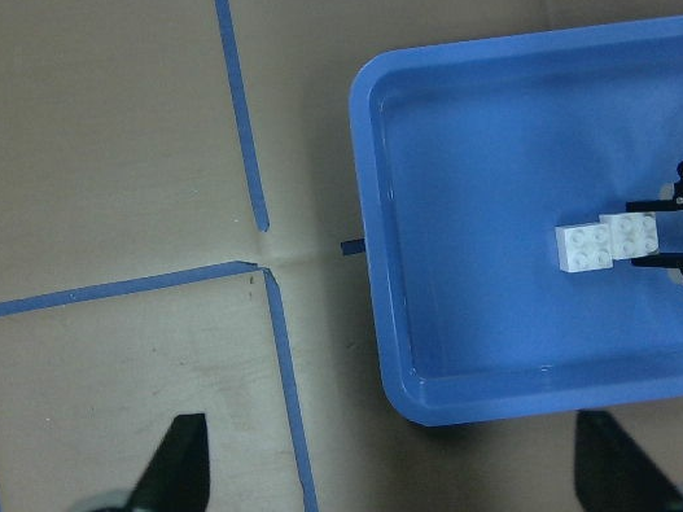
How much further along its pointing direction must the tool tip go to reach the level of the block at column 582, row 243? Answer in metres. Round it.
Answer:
0.27 m
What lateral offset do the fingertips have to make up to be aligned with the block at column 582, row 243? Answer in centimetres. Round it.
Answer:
right by 16 cm
